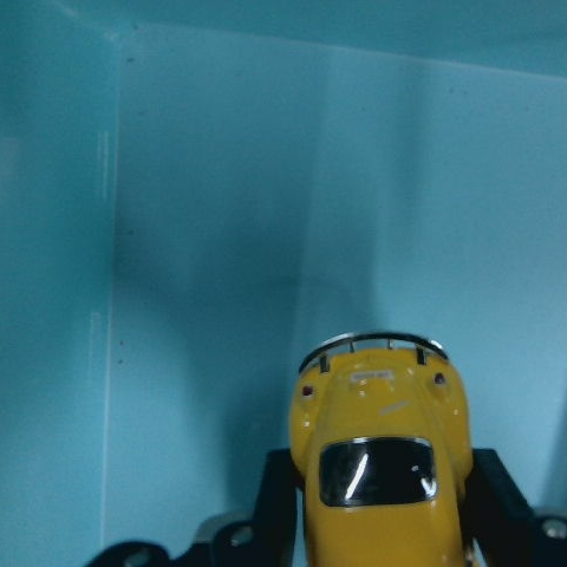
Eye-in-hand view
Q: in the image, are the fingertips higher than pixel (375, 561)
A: Yes.
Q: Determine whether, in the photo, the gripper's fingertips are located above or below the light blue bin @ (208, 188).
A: In the photo, the gripper's fingertips are below the light blue bin @ (208, 188).
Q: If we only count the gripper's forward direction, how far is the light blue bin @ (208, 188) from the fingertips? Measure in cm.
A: Approximately 2.6 centimeters.
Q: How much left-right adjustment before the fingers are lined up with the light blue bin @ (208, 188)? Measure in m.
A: It's 0.055 meters to the left.
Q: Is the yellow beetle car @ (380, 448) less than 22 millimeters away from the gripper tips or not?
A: No
